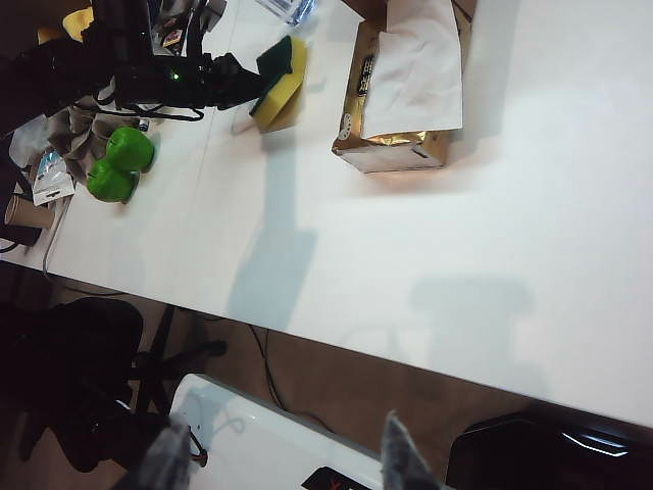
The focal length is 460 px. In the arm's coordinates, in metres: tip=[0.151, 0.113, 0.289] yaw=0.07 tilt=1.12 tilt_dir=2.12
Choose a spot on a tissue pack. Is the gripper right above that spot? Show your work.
Tissue pack: pixel (413, 150)
Spot straight below the gripper: (630, 432)
Offset right in the image ≈ -0.110 m
Offset up in the image ≈ 0.218 m
Image right, in the arm's axes = (cos(yaw), sin(yaw)) = (cos(0.07), sin(0.07)) = (0.998, 0.070)
Image up, in the arm's axes = (-sin(yaw), cos(yaw)) = (-0.070, 0.998)
Move = offset right × image right + offset up × image up = -0.110 × (0.998, 0.070) + 0.218 × (-0.070, 0.998) = (-0.125, 0.210) m
Goal = tip + move = (0.151, 0.113) + (-0.125, 0.210) = (0.026, 0.323) m
Length of the move = √((-0.125)² + 0.210²) = 0.244 m
Lined up (within 0.02 m)? 0.244 ≥ 0.02, so no
